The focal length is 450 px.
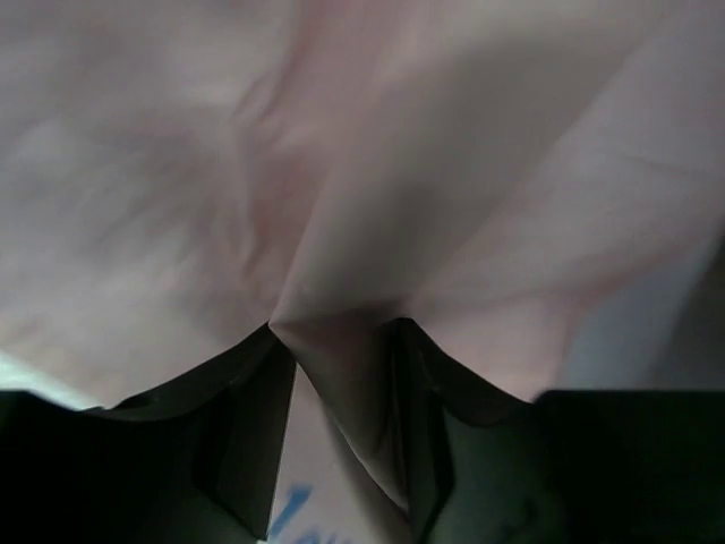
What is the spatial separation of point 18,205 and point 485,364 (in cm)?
17.9

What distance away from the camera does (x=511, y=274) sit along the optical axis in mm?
161

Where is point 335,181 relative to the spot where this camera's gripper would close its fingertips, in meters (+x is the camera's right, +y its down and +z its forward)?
(-0.002, -0.047, 0.002)

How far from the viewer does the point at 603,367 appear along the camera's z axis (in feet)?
0.554

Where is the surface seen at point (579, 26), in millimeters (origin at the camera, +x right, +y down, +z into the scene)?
(70, -78, 140)

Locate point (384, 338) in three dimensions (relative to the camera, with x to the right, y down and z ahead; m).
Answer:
(0.008, 0.022, 0.149)

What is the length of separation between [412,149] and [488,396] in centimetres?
9.1

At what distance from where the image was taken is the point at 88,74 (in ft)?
0.504

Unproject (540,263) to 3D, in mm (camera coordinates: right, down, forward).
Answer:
(65, -3, 160)

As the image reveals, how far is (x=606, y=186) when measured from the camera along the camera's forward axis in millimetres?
153

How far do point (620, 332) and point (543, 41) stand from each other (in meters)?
0.108

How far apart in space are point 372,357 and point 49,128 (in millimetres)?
138

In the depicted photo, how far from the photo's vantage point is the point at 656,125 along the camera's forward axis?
0.485 ft

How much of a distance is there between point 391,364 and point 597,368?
8.4 centimetres

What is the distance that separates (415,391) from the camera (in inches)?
3.87

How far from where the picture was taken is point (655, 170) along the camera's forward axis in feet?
0.496

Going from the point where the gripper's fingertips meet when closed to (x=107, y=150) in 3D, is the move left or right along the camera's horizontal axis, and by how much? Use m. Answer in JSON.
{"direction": "left", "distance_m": 0.084}

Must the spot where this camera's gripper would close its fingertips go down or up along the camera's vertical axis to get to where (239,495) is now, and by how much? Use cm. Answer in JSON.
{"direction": "down", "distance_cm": 2.8}

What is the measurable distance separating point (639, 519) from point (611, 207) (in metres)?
0.149

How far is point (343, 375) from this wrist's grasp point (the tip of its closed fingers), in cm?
2.0

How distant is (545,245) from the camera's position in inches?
6.23

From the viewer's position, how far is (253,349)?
11.0cm
